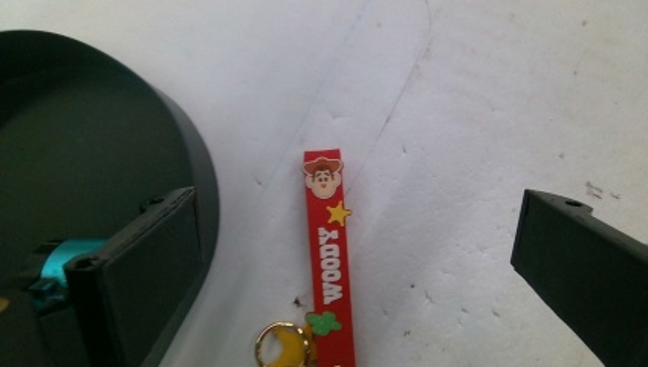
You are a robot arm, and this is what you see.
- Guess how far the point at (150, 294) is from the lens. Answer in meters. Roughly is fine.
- 0.07 m
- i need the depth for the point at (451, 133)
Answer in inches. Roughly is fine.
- 6 in
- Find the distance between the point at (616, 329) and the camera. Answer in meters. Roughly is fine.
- 0.06 m
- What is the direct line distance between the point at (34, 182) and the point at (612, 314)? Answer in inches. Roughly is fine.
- 9 in
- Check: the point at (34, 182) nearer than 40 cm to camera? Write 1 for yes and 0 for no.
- 1
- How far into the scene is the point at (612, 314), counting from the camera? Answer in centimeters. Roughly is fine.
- 6 cm
